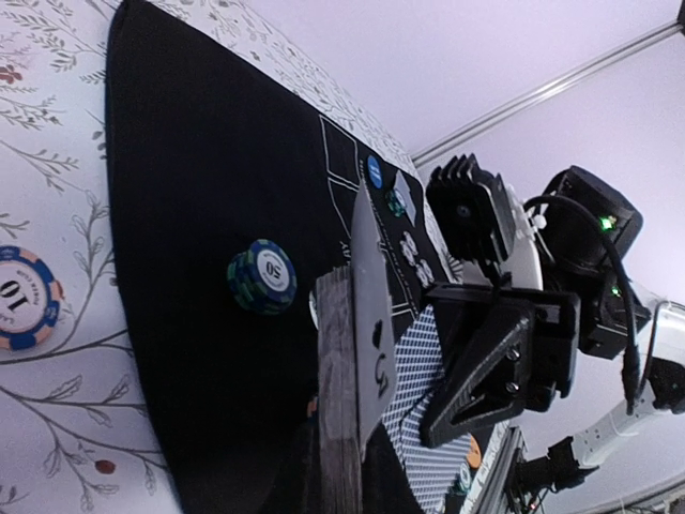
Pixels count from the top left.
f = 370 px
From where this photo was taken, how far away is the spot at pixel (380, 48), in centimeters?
58.4

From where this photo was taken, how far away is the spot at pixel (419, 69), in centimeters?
65.7

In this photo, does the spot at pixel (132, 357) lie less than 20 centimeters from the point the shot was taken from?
Yes

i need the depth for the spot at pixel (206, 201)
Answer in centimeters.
20.9

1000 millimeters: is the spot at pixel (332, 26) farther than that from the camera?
No

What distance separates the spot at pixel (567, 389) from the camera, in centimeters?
17.3

